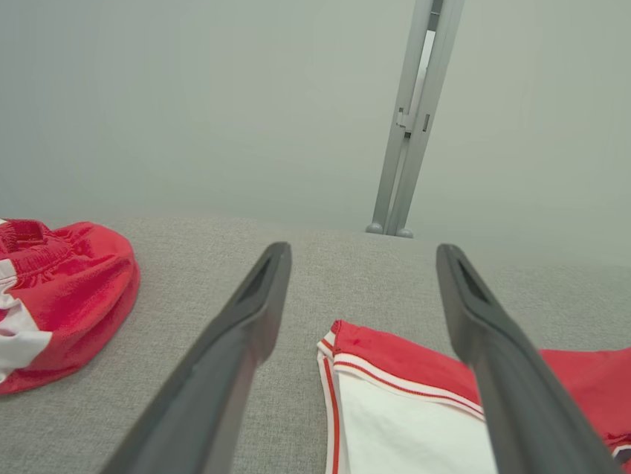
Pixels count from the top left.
[request] The point at x=552, y=77 closer than 150 centimetres to the lens? Return JSON.
[reply] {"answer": true}
[request] What's the camera's distance to the point at x=190, y=167, in cm? Return JSON.
[reply] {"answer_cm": 79.8}
[request] How far back from the lens is the point at x=227, y=226, in cm? Return JSON.
[reply] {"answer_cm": 48.4}
[request] Depth-wise, the point at x=252, y=186 or the point at x=7, y=359: which comes first? Return JSON.
[reply] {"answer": "point at x=7, y=359"}
[request] The point at x=456, y=414 vs the point at x=504, y=231: is the first one farther from the camera? Return JSON.
[reply] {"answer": false}
